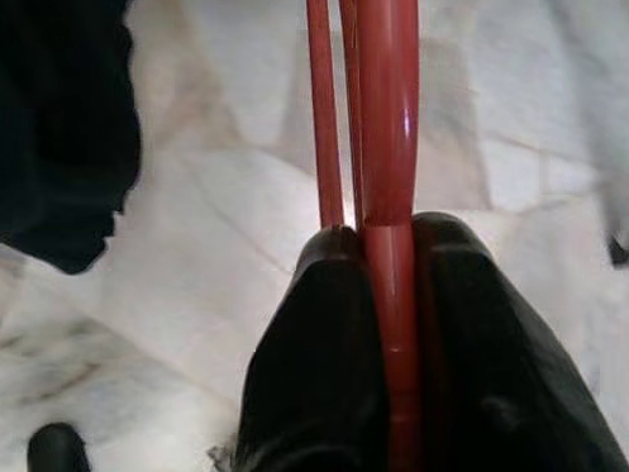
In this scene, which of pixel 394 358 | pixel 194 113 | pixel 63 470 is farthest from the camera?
pixel 194 113

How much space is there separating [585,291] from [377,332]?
705 mm

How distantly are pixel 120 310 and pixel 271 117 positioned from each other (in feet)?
1.091

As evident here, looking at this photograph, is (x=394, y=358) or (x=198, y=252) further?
(x=198, y=252)

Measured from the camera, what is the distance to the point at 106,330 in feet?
2.139

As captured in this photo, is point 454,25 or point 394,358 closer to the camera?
point 394,358

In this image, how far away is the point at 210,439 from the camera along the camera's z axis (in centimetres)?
62.3

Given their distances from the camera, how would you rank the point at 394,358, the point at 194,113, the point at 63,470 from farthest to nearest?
the point at 194,113 > the point at 63,470 > the point at 394,358

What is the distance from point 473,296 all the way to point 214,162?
2.185 ft

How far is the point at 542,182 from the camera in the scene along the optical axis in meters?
0.707

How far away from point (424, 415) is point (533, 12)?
2.888 ft

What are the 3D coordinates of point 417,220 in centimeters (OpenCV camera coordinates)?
(1.7, -0.2, 8.4)

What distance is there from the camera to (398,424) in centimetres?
6.9

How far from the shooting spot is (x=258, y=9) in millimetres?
786

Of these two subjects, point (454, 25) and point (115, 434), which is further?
point (454, 25)

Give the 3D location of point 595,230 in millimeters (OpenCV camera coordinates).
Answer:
(374, -6, 693)

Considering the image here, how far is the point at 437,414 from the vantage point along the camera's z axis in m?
0.063

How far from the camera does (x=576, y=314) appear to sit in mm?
670

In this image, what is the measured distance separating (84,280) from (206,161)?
0.228 metres

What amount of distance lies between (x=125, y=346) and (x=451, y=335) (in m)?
0.653

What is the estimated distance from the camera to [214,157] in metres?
0.706

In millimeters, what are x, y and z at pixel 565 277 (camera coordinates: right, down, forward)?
(327, 55, 679)

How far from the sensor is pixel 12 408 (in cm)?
63.1
